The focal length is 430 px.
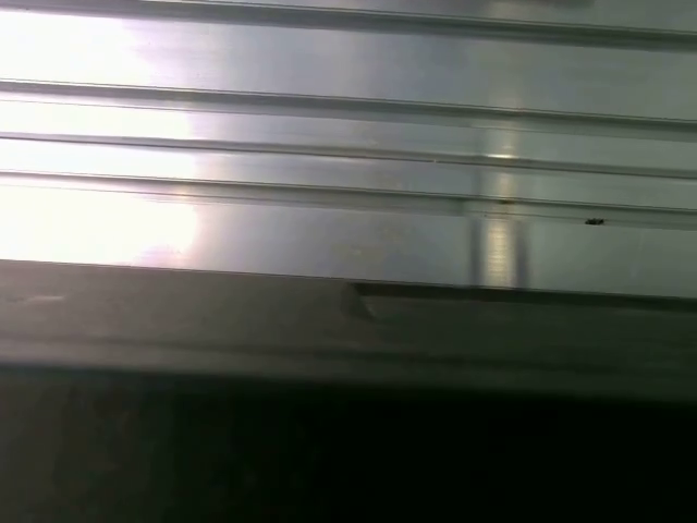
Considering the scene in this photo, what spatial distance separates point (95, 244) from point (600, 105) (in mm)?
242

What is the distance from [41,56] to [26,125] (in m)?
0.032

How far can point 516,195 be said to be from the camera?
0.198 m

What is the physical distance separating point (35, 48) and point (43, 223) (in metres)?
0.078

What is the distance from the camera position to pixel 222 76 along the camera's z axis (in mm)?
191

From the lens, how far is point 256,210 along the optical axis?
0.204 metres

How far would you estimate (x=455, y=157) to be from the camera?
198mm

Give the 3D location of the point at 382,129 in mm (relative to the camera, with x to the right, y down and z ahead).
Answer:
(17, -62, 197)

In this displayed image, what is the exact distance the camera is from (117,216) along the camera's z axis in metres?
0.202

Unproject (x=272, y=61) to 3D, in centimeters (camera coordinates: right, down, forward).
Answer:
(-3.3, -9.1, 19.1)

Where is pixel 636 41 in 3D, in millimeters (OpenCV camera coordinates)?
(131, -101, 193)

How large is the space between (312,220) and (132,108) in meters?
0.096

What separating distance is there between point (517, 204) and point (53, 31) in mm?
225

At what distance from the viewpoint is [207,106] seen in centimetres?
19.5

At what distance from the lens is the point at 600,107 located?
19.4cm

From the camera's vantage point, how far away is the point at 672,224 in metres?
0.206

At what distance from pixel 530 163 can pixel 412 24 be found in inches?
3.25

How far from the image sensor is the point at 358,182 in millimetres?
198
